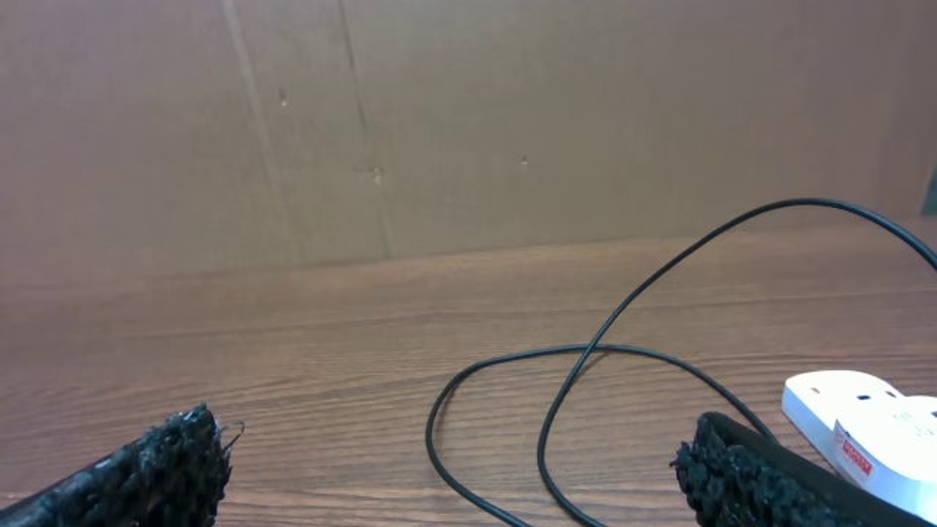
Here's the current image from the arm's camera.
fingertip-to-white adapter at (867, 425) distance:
26.6 cm
